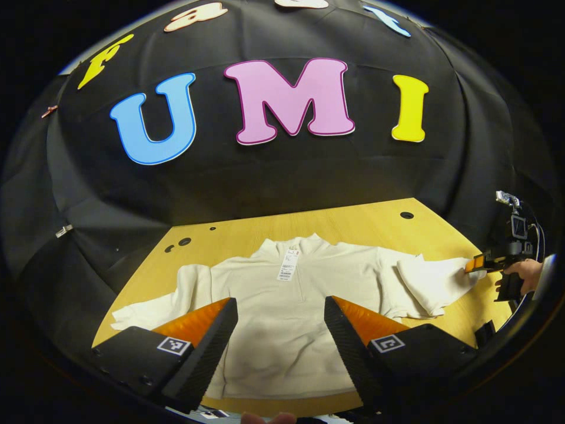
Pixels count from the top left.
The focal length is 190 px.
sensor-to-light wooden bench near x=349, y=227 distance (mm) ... 606
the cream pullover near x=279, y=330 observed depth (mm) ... 289
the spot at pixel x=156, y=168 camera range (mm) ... 528
